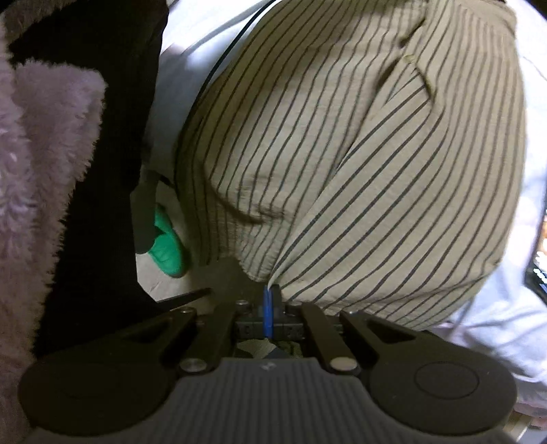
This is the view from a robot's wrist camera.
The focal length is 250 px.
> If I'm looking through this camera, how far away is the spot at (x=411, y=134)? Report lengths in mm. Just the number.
165
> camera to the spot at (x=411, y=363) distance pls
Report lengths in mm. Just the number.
50
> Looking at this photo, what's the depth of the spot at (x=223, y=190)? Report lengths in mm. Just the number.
217
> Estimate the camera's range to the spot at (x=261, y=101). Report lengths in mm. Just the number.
199
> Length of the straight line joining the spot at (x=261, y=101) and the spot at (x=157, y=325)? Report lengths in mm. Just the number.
189
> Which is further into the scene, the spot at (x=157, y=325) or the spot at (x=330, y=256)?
spot at (x=330, y=256)
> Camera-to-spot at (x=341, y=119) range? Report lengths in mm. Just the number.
181
